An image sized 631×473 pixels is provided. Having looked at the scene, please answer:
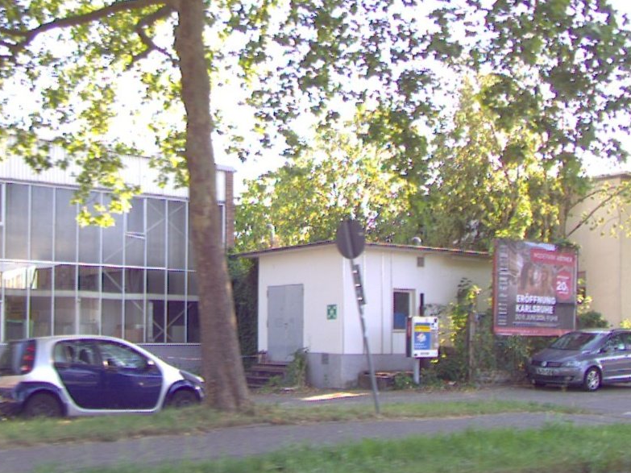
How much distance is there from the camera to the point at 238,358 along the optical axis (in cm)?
1147

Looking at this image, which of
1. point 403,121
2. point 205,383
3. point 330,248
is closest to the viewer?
point 205,383

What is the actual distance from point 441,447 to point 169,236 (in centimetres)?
2553

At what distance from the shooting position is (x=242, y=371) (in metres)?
11.3

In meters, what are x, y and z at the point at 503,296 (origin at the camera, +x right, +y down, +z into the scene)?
(5.14, 1.65, 23.29)

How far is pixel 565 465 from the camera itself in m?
8.30

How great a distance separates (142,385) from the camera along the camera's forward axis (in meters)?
10.7

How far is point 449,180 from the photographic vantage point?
3553cm

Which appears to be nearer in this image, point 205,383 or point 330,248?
point 205,383

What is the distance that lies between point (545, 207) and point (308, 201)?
13.9 m

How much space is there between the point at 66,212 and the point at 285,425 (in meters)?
19.3

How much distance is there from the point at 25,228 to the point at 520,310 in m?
15.1

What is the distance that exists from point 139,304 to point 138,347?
47.5ft

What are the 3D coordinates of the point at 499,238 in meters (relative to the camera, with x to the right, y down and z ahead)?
(4.99, 0.09, 23.26)

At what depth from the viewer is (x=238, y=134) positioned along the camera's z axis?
15753mm

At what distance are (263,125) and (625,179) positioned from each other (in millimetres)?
18898

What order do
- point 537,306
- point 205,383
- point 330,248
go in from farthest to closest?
point 537,306 > point 330,248 > point 205,383

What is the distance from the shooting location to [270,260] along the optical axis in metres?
24.2

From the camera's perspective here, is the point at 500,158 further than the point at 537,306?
Yes

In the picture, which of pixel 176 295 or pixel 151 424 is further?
pixel 176 295

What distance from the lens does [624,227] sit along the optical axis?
36.5 m

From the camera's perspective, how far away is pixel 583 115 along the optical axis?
11.9 metres

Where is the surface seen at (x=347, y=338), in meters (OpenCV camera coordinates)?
(0.83, 2.71, 22.08)
